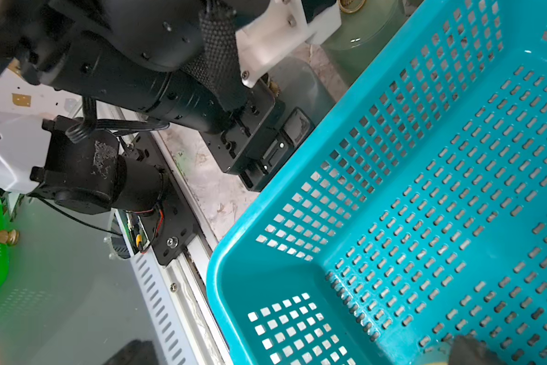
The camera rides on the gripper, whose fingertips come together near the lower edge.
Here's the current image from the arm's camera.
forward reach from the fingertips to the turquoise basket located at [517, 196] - 16 cm
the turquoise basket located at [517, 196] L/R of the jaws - right
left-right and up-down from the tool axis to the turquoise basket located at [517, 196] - 17 cm right, 4 cm down
